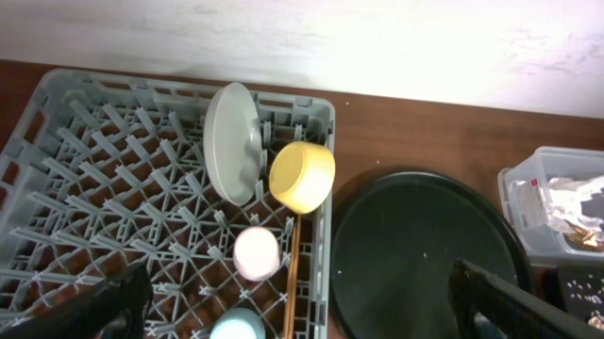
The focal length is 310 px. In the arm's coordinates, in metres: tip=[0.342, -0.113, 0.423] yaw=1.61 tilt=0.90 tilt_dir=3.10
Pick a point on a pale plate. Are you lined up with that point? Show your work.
Pale plate: pixel (233, 141)
Spot straight below the gripper: (272, 305)
Offset right in the picture ≈ -0.075 m
Offset up in the picture ≈ 0.234 m
Picture right, in the arm's axes = (cos(yaw), sin(yaw)) = (cos(1.61), sin(1.61)) = (-0.039, 0.999)
Picture up, in the arm's axes = (-sin(yaw), cos(yaw)) = (-0.999, -0.039)
Move = offset right * picture right + offset up * picture up = -0.075 * (-0.039, 0.999) + 0.234 * (-0.999, -0.039) = (-0.231, -0.084) m
Target = tip + move = (0.342, -0.113) + (-0.231, -0.084) = (0.111, -0.197) m
Distance to move = sqrt((-0.231)^2 + (-0.084)^2) = 0.246 m
Lined up (within 0.02 m)? 0.246 >= 0.02, so no
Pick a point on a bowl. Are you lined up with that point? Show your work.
Bowl: pixel (302, 176)
Spot straight below the gripper: (272, 305)
Offset right in the picture ≈ 0.033 m
Offset up in the picture ≈ 0.172 m
Picture right, in the arm's axes = (cos(yaw), sin(yaw)) = (cos(1.61), sin(1.61)) = (-0.039, 0.999)
Picture up, in the arm's axes = (-sin(yaw), cos(yaw)) = (-0.999, -0.039)
Move = offset right * picture right + offset up * picture up = 0.033 * (-0.039, 0.999) + 0.172 * (-0.999, -0.039) = (-0.173, 0.026) m
Target = tip + move = (0.342, -0.113) + (-0.173, 0.026) = (0.169, -0.087) m
Distance to move = sqrt((-0.173)^2 + 0.026^2) = 0.175 m
Lined up (within 0.02 m)? 0.175 >= 0.02, so no
